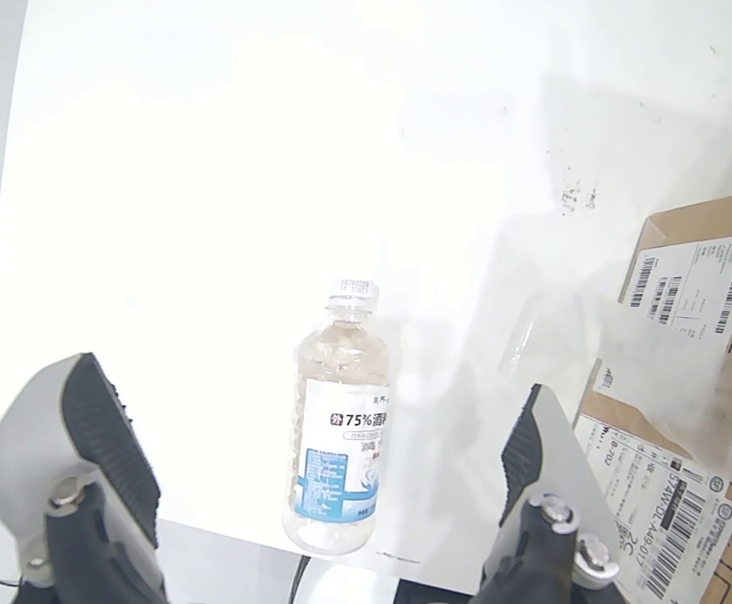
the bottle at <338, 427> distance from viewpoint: 247 mm.
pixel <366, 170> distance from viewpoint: 308 mm.
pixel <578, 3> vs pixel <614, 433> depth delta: 47 mm.
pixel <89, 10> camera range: 301 mm.
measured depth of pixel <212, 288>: 306 mm.
